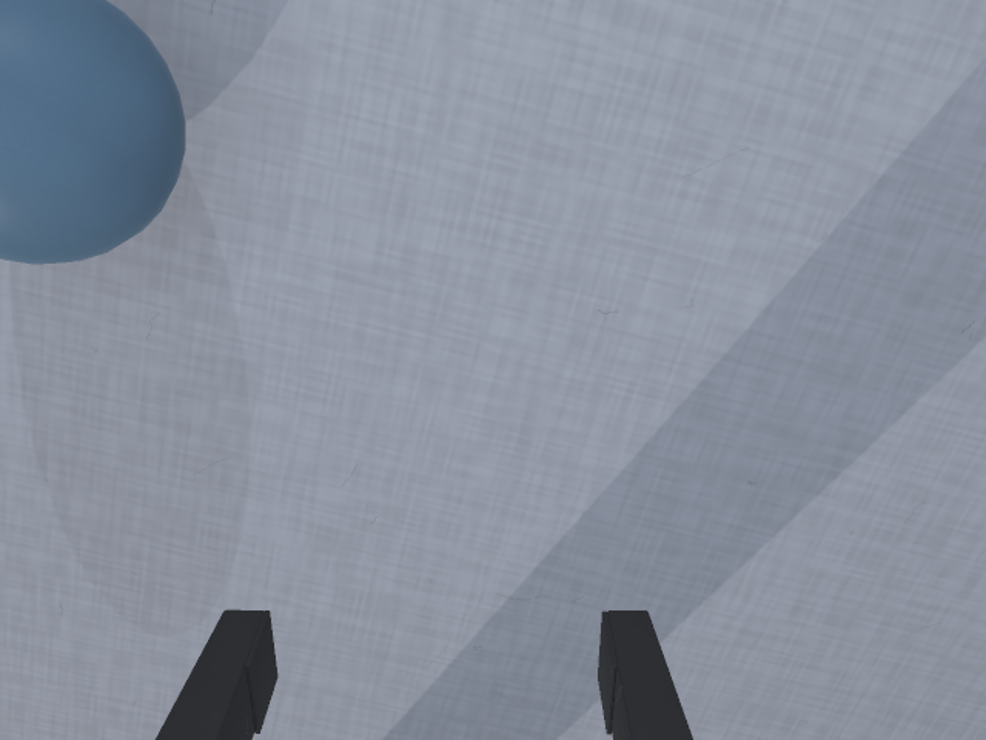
**if the hand moves 20 centimetres straight ahead, does it still fall short of the spot at (768, 716)
Write 1 for yes and 0 for no.**
0

**Camera distance of the ball at pixel (82, 130)? Reply in plain English.**
Close to 18.2 centimetres.

**What vertical offset, in the gripper frame, lies between the ball at pixel (82, 130) and the gripper's approach axis? Reply in plain English.**
That's 8.9 centimetres up, gripper frame.

